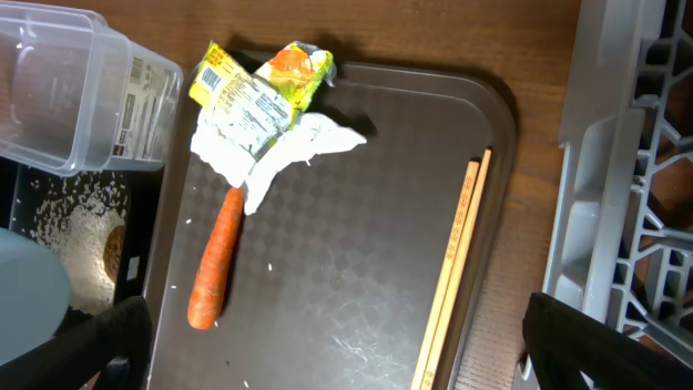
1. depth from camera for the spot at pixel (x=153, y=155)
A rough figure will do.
Roughly 0.35 meters from the viewpoint.
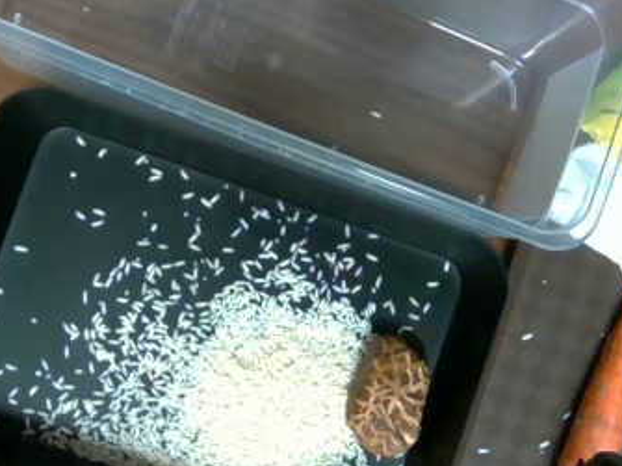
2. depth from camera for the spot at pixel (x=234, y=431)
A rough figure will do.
Roughly 0.32 meters from the viewpoint.
